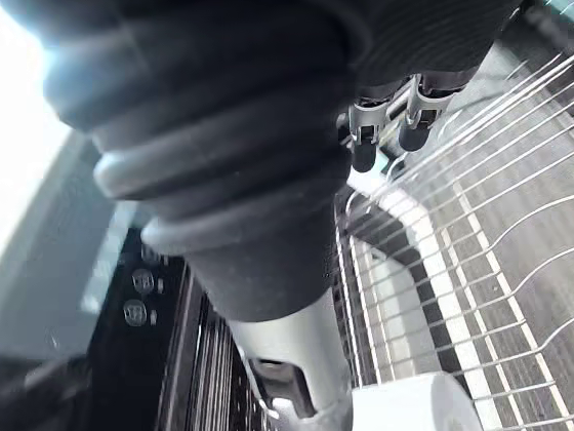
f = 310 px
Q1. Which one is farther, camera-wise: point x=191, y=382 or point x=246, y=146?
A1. Point x=191, y=382.

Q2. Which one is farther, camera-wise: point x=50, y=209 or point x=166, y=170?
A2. Point x=50, y=209.

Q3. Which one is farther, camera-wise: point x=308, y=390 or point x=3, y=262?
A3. Point x=3, y=262.

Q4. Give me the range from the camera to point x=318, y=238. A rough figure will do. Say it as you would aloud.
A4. Sixty-five millimetres.

